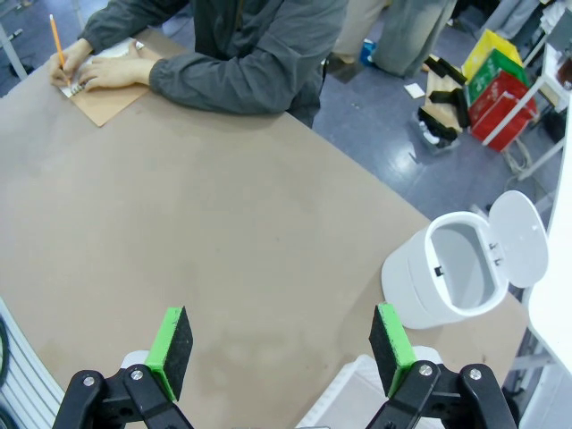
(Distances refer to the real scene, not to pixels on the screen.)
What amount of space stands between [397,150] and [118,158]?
154.8 cm

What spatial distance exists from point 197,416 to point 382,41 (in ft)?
6.898

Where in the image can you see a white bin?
[446,277]

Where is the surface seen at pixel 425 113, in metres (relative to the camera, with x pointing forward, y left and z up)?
(1.710, -0.817, 0.643)

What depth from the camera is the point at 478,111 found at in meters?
1.779

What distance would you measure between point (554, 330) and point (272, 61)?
760mm

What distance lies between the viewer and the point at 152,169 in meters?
0.497

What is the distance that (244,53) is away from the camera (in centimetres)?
63.4

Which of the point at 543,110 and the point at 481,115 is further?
the point at 543,110

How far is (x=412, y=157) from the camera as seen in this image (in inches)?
67.45

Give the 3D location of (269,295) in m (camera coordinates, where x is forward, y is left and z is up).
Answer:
(0.445, 0.024, -0.100)

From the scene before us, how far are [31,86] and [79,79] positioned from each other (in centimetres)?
17.2

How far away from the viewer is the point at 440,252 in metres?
0.439

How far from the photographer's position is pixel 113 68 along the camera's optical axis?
20.85 inches

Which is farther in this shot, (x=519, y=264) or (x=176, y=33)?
(x=176, y=33)

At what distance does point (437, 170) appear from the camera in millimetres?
1711

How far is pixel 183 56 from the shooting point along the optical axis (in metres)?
0.519
